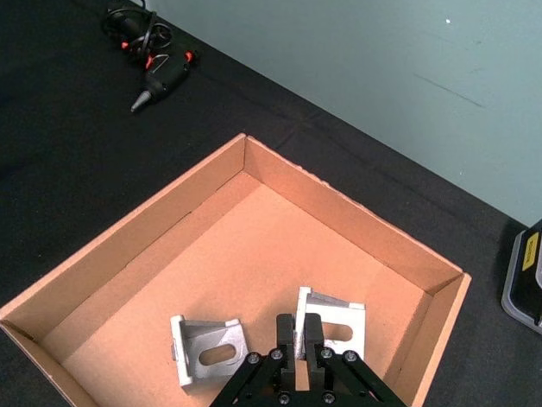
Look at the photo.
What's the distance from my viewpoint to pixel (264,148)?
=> From the viewpoint of this photo, pixel (264,148) is 10.8 inches away.
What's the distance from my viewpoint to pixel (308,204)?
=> From the viewpoint of this photo, pixel (308,204) is 11.0 inches away.
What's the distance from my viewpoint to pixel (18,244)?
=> From the viewpoint of this photo, pixel (18,244) is 9.4 inches away.
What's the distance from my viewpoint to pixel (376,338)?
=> From the viewpoint of this photo, pixel (376,338) is 9.0 inches away.
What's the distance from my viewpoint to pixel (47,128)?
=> From the viewpoint of this photo, pixel (47,128) is 12.2 inches away.
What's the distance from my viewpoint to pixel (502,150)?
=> From the viewpoint of this photo, pixel (502,150) is 21.2 inches away.
